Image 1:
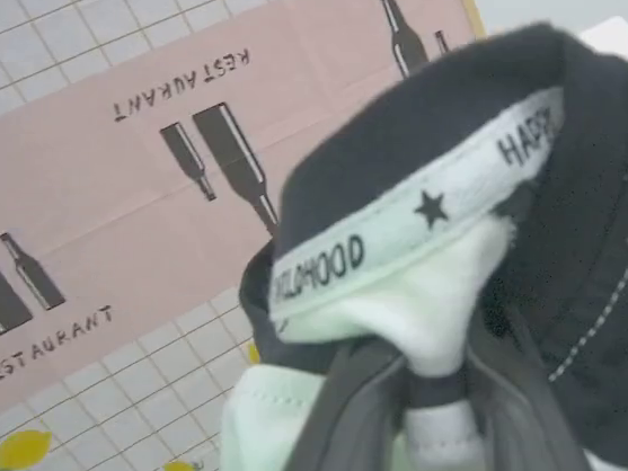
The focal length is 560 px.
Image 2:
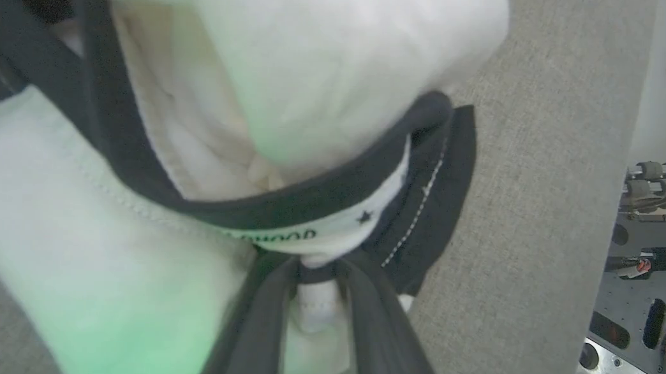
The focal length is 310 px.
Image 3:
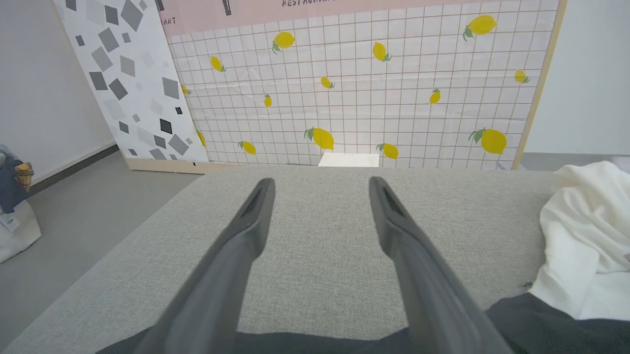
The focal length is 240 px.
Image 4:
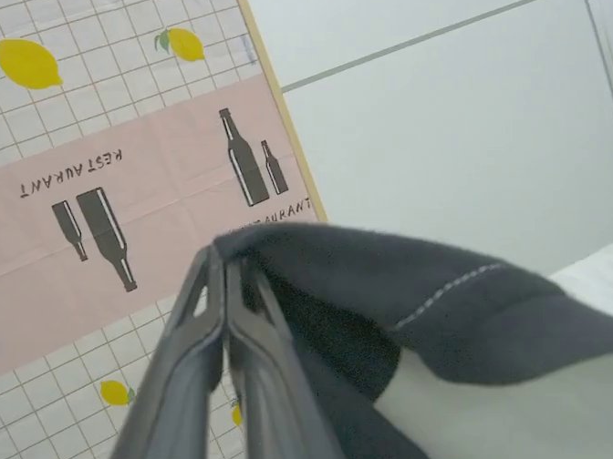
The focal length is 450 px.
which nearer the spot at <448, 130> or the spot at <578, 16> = spot at <448, 130>
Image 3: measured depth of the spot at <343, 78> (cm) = 84
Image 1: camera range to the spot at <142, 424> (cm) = 81
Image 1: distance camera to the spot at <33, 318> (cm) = 75
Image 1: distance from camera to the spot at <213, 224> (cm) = 77
